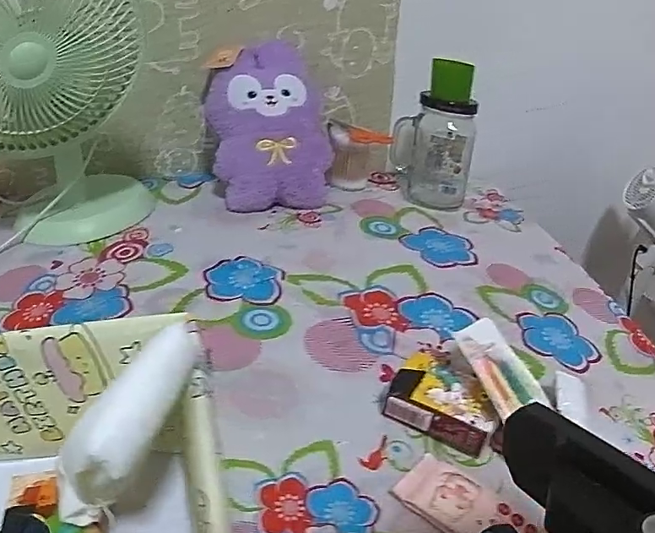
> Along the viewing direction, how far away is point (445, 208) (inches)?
25.5
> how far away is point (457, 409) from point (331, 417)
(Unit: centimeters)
8.3
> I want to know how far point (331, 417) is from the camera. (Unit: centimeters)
32.8
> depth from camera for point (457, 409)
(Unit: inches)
12.3
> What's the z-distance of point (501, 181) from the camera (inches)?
32.2
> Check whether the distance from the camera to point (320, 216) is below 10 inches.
no
